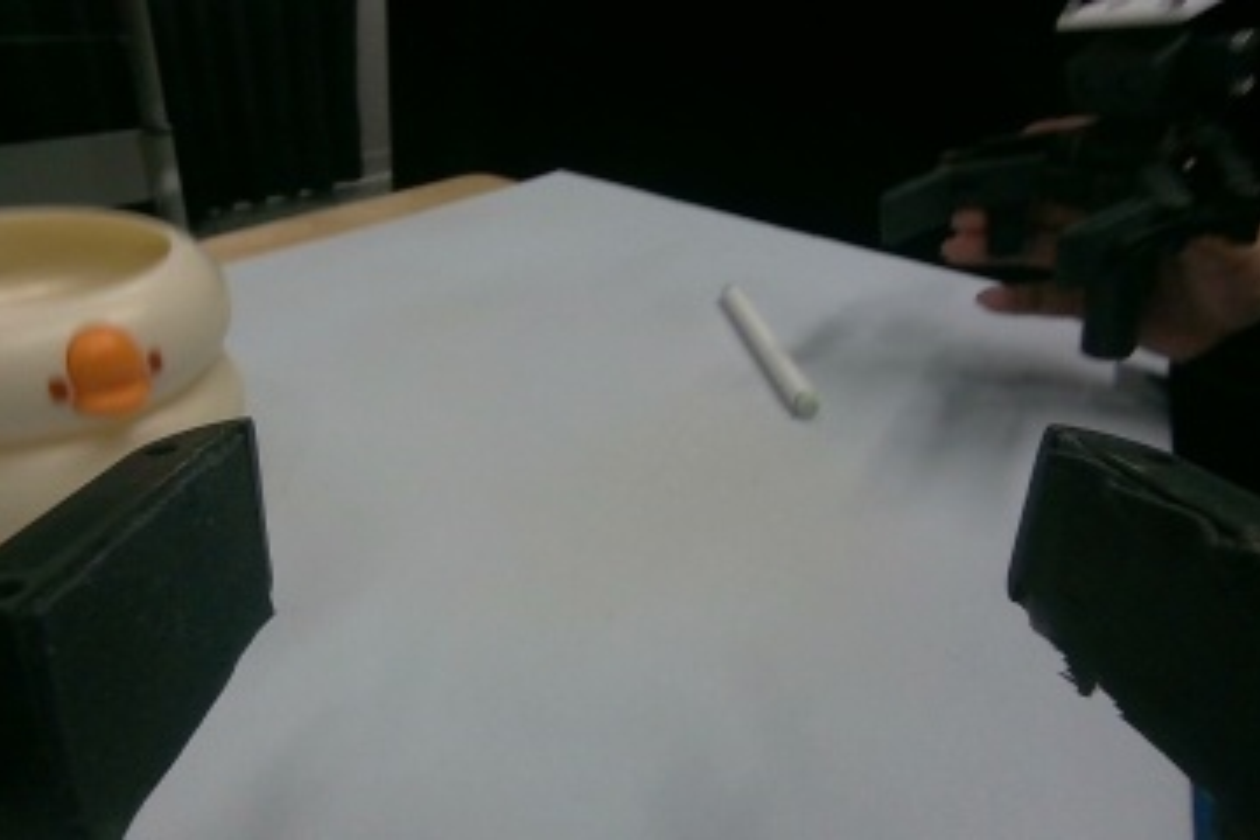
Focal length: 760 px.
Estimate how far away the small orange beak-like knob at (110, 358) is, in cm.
18.3
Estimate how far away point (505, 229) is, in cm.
56.8
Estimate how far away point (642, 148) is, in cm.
105.7
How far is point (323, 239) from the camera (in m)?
0.525
